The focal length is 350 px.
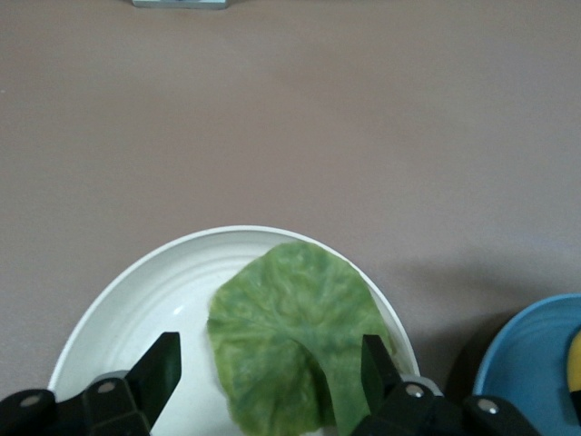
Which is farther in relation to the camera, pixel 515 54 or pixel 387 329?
pixel 515 54

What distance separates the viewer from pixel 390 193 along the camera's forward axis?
27.4 centimetres

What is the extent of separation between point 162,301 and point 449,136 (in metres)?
0.264

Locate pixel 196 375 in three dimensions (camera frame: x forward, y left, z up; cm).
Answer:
(20.3, 5.6, -8.9)

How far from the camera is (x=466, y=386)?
22.9cm

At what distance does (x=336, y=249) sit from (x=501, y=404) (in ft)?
0.516

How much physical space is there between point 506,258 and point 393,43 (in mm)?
222

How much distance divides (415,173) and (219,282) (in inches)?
6.92

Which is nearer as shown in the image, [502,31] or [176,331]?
[176,331]

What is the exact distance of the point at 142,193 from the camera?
244mm

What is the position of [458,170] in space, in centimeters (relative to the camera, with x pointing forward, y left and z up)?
(29.2, -13.8, 4.3)

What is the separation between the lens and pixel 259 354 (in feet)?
0.679

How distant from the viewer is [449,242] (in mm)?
266

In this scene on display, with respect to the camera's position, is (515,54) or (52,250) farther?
(515,54)

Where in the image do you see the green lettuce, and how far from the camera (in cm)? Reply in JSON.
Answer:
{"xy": [290, 336], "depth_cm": 21.1}

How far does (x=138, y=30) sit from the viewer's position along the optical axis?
11.65 inches

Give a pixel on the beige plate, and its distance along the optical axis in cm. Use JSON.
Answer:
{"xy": [145, 300], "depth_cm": 20.7}

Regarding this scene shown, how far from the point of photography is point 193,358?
0.677 feet

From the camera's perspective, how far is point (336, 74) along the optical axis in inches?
12.24
